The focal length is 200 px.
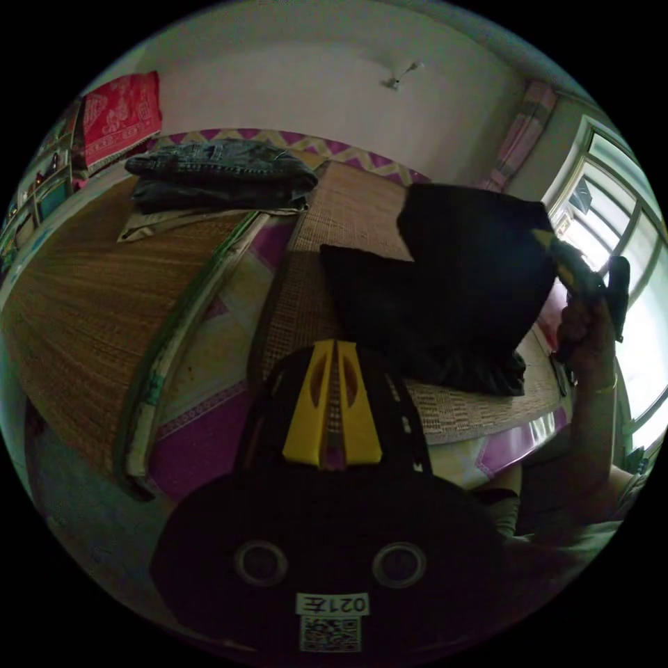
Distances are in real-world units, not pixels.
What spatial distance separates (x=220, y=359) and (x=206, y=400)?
60 millimetres

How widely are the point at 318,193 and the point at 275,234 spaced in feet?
1.409

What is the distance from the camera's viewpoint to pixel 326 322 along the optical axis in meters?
0.320

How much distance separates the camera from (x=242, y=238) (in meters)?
0.365

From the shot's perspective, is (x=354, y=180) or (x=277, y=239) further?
(x=354, y=180)

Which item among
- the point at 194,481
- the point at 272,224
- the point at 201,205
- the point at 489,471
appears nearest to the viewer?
the point at 194,481

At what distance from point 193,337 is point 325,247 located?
0.340 meters

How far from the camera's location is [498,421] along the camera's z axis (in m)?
0.313

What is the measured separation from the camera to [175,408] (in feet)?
0.621

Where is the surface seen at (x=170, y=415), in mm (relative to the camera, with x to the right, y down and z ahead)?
(-211, 93, 183)

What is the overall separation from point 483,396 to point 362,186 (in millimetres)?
1296

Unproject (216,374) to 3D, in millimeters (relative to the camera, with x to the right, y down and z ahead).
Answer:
(-162, 45, 232)

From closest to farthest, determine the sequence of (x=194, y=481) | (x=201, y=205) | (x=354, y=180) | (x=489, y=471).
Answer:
(x=194, y=481) → (x=489, y=471) → (x=201, y=205) → (x=354, y=180)

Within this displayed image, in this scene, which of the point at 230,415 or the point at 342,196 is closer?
the point at 230,415

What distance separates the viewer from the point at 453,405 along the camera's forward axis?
0.308 metres

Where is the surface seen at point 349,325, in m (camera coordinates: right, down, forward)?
(0.019, -0.025, 0.312)

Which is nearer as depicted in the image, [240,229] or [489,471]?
[489,471]

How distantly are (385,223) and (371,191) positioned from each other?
546 mm

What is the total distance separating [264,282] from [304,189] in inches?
10.18

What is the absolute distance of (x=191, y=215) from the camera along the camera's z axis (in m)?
0.335

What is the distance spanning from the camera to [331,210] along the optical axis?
0.603 m

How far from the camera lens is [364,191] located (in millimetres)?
958

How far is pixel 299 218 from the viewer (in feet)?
1.619
